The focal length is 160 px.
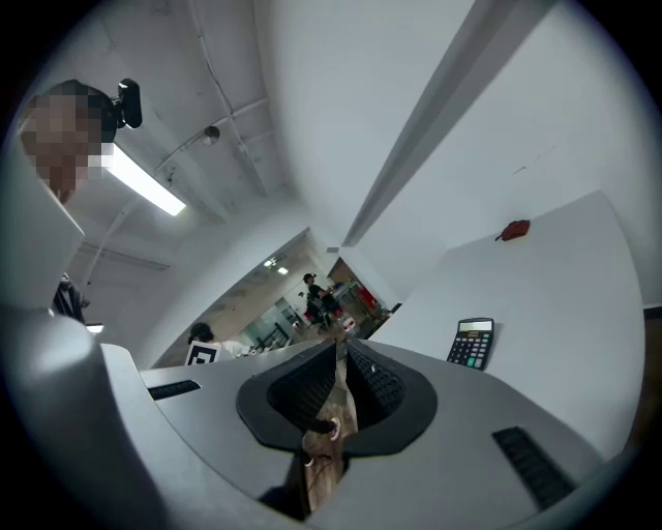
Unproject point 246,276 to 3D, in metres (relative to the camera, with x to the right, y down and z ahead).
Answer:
(-1.289, 0.227, 2.112)

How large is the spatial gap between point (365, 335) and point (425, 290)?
153.3 centimetres

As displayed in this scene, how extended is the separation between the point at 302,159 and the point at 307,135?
37.4 cm

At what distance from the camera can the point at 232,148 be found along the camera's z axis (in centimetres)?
136.7

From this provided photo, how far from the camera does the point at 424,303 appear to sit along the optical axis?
663 mm

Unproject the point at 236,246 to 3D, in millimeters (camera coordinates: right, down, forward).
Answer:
(-1459, -217, 2096)

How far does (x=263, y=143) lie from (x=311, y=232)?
138.3 cm

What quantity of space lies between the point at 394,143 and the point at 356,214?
28.72 inches

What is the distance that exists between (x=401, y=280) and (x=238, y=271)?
7.122 ft

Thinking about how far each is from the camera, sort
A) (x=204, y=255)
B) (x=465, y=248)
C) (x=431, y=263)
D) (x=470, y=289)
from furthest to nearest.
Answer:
(x=204, y=255), (x=431, y=263), (x=465, y=248), (x=470, y=289)

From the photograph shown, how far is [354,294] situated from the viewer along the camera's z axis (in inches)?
122.77

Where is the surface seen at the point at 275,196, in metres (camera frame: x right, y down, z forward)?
(-0.954, -1.061, 2.340)

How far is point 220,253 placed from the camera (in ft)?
6.674

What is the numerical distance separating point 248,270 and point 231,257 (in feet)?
1.157

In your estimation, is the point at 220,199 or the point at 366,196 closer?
the point at 366,196

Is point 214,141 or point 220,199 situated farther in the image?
point 220,199

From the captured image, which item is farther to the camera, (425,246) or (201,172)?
(201,172)

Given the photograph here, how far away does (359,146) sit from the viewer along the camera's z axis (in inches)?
29.67

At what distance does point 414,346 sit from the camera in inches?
19.05

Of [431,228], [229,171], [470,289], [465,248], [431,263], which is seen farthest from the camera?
[229,171]

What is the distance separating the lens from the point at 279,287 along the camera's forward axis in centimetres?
419.7

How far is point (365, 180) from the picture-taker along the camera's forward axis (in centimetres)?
92.0

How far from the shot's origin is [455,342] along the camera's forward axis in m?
0.320
